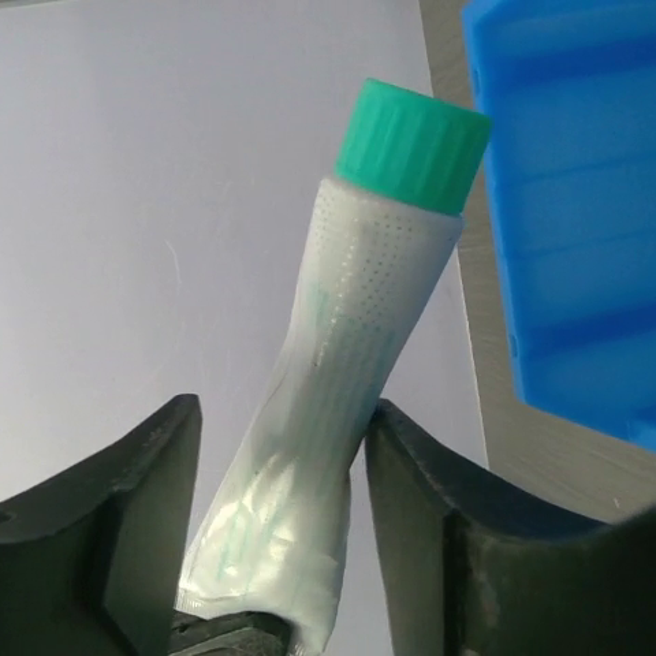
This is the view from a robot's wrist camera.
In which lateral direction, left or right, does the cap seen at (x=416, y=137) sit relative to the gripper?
right
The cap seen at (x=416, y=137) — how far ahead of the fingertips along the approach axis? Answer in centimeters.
approx. 1.2 centimeters
